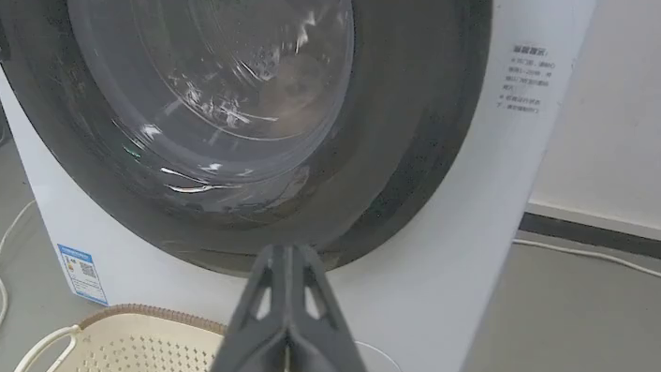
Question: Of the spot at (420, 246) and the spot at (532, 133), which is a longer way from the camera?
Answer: spot at (420, 246)

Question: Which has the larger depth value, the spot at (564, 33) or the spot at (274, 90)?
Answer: spot at (274, 90)

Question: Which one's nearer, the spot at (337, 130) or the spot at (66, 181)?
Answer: spot at (337, 130)

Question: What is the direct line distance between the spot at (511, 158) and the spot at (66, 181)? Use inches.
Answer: 21.0

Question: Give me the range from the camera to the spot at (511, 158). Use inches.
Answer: 15.1

